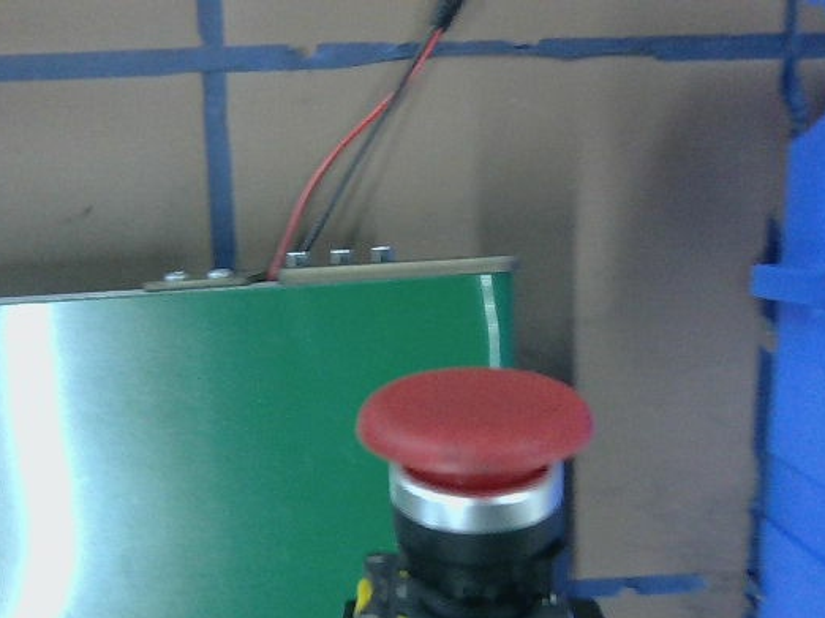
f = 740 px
Is the red-capped button at (470, 430)'s width bigger than 0.08 m? Answer: no
